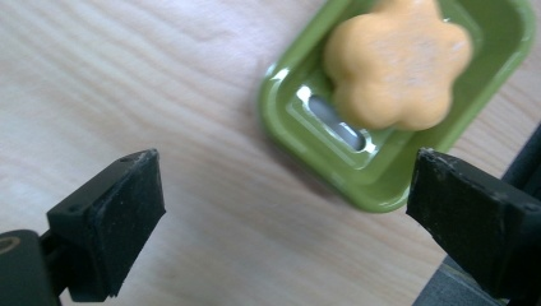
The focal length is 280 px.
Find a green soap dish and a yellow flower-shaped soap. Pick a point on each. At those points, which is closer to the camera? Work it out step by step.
Green soap dish: pixel (366, 170), depth ~ 16.2 cm
Yellow flower-shaped soap: pixel (397, 56), depth ~ 12.1 cm
Compare the depths: 12.1 < 16.2
Answer: yellow flower-shaped soap
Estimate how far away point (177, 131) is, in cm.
15.1
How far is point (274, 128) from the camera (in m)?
0.123
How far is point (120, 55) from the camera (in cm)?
14.3
